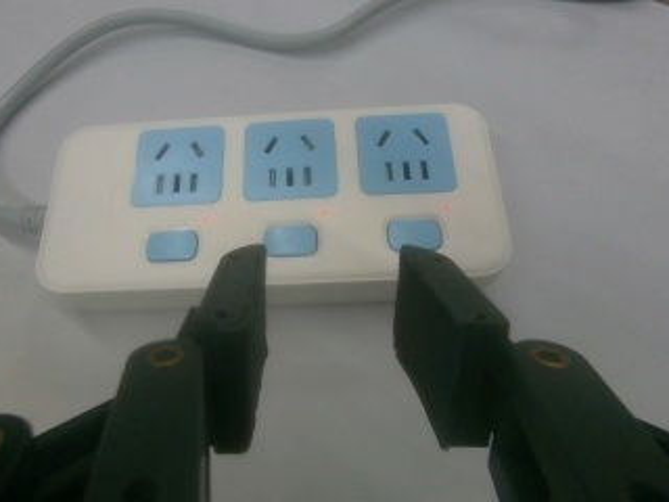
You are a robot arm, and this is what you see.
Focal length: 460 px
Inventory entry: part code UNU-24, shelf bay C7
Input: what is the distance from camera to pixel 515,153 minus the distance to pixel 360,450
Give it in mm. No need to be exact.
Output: roughly 47 mm
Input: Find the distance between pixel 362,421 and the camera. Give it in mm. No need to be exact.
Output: roughly 163 mm
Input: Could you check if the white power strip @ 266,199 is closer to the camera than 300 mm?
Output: yes
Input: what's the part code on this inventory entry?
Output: UNU-24
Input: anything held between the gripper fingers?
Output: No, there's nothing between the fingers.
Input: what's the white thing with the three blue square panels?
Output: a power strip
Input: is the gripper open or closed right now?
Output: It's open, with a gap between the two fingers.
